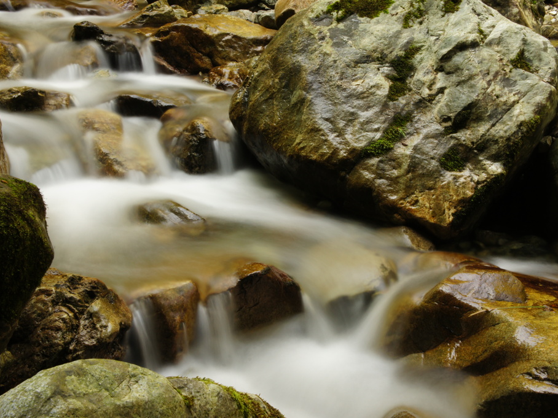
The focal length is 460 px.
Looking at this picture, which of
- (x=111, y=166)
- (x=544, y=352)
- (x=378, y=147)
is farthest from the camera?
(x=111, y=166)

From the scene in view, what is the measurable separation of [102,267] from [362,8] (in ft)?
16.1

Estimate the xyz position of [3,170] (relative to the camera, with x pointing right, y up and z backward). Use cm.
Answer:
(-319, 44, -542)

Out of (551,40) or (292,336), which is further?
(551,40)

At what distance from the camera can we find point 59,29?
11338mm

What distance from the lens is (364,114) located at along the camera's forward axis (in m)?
5.84

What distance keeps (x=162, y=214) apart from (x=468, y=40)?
175 inches

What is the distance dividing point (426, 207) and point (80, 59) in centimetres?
821

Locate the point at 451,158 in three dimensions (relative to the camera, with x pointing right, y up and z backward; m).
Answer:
(2.08, 0.61, -5.54)

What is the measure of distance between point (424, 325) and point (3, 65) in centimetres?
920

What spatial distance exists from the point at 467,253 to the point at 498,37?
111 inches

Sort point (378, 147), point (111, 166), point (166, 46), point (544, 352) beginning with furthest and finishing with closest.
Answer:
point (166, 46), point (111, 166), point (378, 147), point (544, 352)

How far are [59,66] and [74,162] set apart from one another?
4179mm

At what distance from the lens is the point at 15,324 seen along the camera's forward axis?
2614mm

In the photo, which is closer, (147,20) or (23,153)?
(23,153)

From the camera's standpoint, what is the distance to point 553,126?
20.8 feet

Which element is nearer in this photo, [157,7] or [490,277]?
[490,277]

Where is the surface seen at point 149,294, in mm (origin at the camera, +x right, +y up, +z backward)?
(-1093, -718, -3919)

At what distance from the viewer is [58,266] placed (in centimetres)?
430

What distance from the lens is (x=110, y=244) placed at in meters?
4.89

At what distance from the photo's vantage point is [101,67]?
10.2 meters

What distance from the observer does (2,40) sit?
973 cm

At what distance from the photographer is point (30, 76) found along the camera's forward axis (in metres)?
9.47
